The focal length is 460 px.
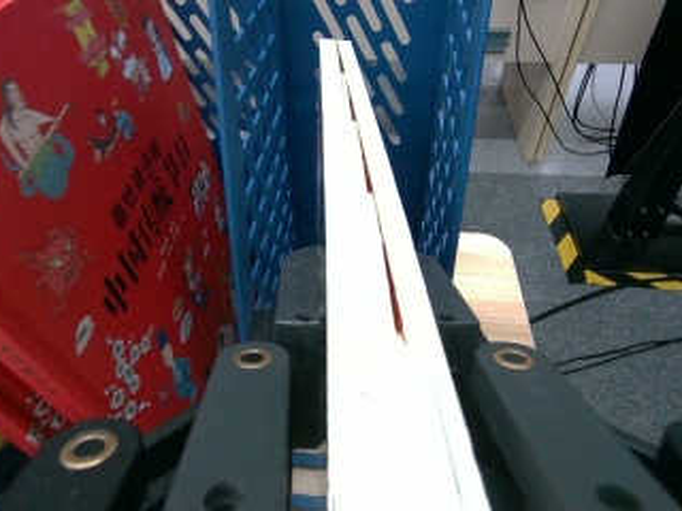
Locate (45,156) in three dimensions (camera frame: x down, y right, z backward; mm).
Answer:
(-29, -87, -131)

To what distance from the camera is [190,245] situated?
23.1 centimetres

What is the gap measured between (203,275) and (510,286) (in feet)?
0.81

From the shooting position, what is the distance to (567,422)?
2.34 inches

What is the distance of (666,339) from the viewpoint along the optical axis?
105.6cm

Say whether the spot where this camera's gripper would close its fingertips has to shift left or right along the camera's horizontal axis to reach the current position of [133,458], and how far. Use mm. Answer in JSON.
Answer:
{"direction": "left", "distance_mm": 28}

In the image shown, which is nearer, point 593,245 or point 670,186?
point 670,186

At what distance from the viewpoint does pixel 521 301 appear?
0.36 meters

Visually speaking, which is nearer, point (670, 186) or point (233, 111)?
point (233, 111)

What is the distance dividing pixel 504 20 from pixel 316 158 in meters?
1.20

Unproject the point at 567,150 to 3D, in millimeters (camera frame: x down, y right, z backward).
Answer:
(-349, 748, -1568)

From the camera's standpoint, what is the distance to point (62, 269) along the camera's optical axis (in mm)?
136

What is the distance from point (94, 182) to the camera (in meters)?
0.15

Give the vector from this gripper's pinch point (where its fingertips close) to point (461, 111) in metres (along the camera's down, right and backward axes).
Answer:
(-0.057, 0.039, -0.051)

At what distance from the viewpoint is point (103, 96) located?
0.16m

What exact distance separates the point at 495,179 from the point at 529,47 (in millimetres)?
381

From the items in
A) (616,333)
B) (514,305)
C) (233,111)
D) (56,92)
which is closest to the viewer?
(56,92)

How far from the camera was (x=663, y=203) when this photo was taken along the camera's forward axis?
1160 millimetres

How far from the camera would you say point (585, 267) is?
1190 millimetres

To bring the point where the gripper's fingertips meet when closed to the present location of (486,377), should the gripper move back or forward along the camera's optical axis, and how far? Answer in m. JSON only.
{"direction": "back", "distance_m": 0.043}

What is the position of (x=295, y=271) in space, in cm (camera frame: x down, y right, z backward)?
(0.3, -1.0, -9.6)

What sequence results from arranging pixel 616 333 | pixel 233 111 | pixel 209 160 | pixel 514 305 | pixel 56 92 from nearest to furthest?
pixel 56 92
pixel 233 111
pixel 209 160
pixel 514 305
pixel 616 333

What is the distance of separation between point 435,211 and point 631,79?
158.1 centimetres

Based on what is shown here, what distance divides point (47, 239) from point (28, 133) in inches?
1.19

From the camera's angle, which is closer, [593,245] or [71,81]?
[71,81]

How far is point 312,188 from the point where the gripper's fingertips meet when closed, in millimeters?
189

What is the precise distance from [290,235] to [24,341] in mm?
186
